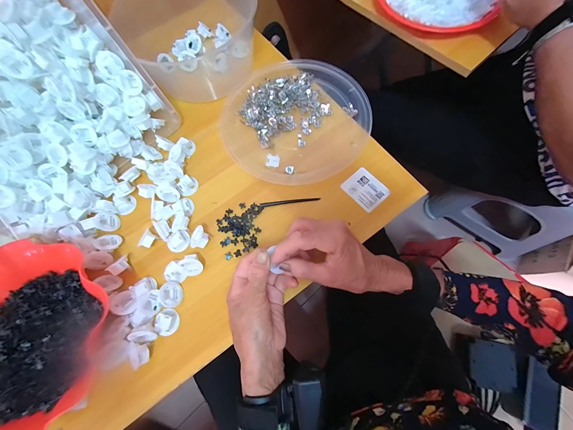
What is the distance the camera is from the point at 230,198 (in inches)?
14.60

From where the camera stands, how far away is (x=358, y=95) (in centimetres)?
39.1

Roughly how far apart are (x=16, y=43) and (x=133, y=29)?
16.4 cm

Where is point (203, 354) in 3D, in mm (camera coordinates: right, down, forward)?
(-104, 175, 307)

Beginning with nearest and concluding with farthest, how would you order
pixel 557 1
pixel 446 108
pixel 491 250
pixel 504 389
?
pixel 557 1
pixel 504 389
pixel 446 108
pixel 491 250

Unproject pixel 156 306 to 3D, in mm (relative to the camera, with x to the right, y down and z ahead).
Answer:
(-172, 121, 322)

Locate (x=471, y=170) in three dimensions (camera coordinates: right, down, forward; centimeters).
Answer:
(39.2, -9.4, 51.5)

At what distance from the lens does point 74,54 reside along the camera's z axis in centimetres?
32.5

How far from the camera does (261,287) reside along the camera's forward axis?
26.7 centimetres

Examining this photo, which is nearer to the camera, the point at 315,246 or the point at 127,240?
the point at 315,246

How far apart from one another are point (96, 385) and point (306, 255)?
11.74 inches

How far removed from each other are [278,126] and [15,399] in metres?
0.464

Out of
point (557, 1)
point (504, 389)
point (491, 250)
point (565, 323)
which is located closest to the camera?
point (565, 323)

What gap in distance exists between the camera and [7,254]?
29.4 centimetres

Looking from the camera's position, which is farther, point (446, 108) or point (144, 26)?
point (446, 108)

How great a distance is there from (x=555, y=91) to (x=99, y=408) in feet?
2.297

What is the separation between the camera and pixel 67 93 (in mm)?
328

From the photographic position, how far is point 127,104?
0.364 meters

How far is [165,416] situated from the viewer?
0.655 meters

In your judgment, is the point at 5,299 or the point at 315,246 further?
the point at 5,299

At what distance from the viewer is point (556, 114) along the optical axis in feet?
1.062

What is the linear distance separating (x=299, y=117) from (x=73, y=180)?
0.342 meters

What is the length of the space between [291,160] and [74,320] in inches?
14.12
